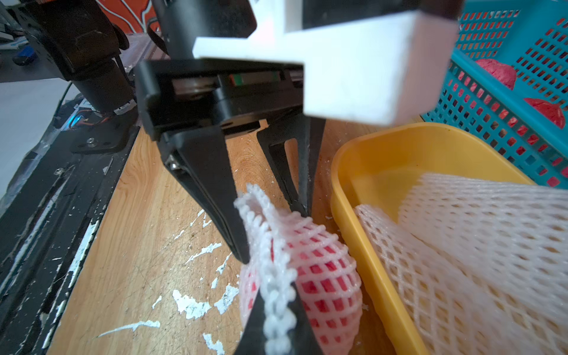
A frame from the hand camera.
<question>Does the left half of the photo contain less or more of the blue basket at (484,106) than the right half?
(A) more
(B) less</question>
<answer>B</answer>
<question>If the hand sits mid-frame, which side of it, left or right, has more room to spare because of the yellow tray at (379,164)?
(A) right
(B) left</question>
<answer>B</answer>
